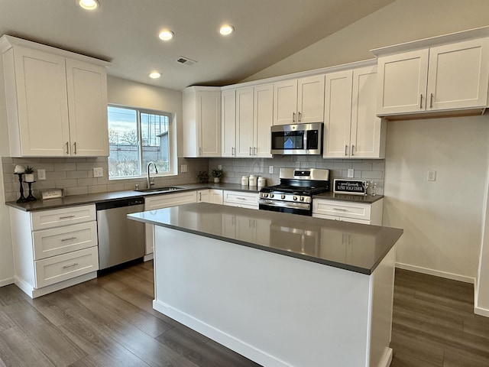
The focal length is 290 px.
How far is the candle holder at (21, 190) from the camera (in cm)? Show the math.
Endpoints: (19, 173), (22, 203)
Actual size ≈ 31.1 cm
Size in pixels = √((22 − 19)² + (203 − 173)²) = 30 px
Distance = focal length × actual size / size in pixels = 290 × 31.1 / 30 = 300.6 cm
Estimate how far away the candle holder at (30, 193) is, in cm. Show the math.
Endpoints: (31, 182), (30, 201)
Actual size ≈ 20.3 cm
Size in pixels = √((31 − 30)² + (201 − 182)²) = 19 px
Distance = focal length × actual size / size in pixels = 290 × 20.3 / 19 = 309.8 cm
